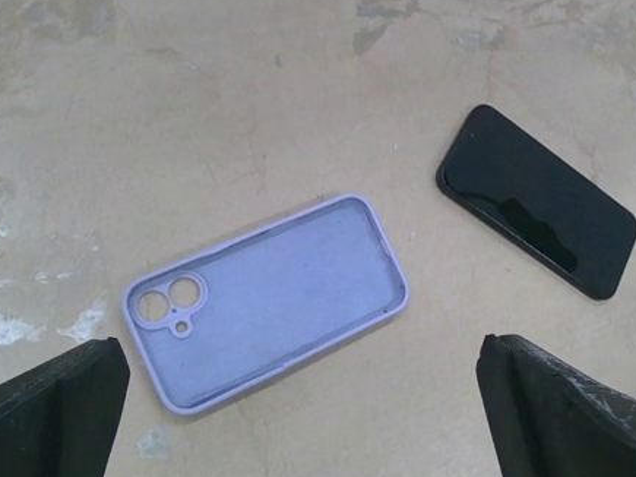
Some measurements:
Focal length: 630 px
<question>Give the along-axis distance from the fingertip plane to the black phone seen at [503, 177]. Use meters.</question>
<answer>0.226 meters forward.</answer>
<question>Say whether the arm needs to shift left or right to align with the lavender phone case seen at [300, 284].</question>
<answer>That's left.</answer>
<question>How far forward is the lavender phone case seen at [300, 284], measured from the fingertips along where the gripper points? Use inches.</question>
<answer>Close to 5.6 inches.</answer>
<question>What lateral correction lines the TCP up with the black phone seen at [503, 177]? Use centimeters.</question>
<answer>Just about 11.6 centimeters right.</answer>
